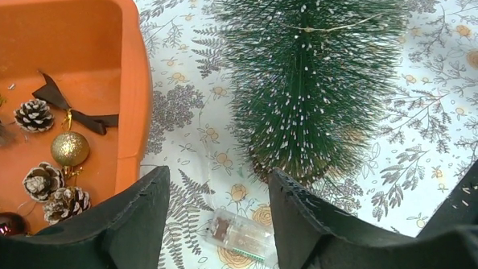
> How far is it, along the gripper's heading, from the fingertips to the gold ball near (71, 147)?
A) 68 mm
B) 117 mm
B
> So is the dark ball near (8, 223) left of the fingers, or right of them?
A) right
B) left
B
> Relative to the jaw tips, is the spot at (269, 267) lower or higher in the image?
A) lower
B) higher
A
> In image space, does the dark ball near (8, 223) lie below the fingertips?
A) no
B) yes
B
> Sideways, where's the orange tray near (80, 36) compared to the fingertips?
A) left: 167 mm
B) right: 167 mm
A
